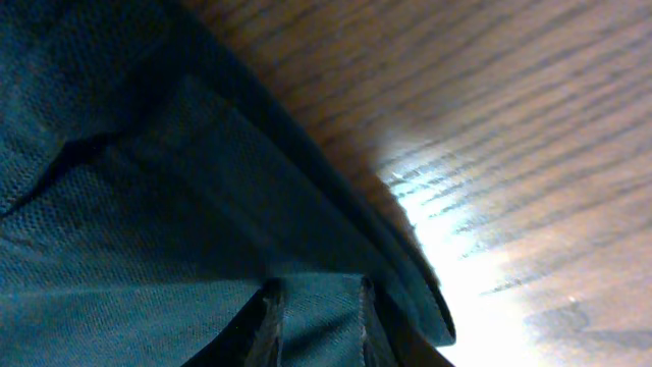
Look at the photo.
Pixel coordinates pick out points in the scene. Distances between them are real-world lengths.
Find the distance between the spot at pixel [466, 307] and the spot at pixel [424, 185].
48 millimeters

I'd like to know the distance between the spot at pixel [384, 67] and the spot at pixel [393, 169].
25 millimeters

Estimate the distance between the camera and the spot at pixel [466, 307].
104 millimeters

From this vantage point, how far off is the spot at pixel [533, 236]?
91 millimeters

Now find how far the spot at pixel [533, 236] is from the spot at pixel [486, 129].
37 millimeters

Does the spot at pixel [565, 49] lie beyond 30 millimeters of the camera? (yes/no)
yes

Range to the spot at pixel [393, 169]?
82 millimeters

